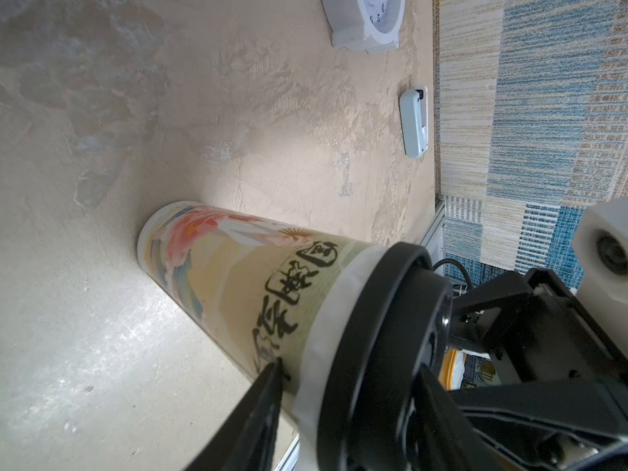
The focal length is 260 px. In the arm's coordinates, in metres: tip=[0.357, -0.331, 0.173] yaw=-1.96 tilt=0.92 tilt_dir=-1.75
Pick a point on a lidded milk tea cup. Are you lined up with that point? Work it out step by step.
Lidded milk tea cup: pixel (236, 285)
Where the gripper would land if it went straight down: (175, 262)
Offset right in the image ~ -0.011 m (measured parallel to the ground, though from here the point appears right of the landing spot)
Offset up in the image ~ 0.022 m (measured parallel to the ground, though from here the point appears below the landing spot)
Image right, in the arm's axes = (cos(yaw), sin(yaw)) = (cos(-1.96), sin(-1.96)) = (-0.379, -0.925)
Image up, in the arm's axes = (-sin(yaw), cos(yaw)) = (0.925, -0.379)
Move = offset right * image right + offset up * image up = -0.011 * (-0.379, -0.925) + 0.022 * (0.925, -0.379) = (0.025, 0.002) m
Target = tip + move = (0.357, -0.331) + (0.025, 0.002) = (0.382, -0.329) m
Length of the move = sqrt(0.025**2 + 0.002**2) = 0.025 m
Lined up (within 0.02 m)? 0.025 >= 0.02, so no
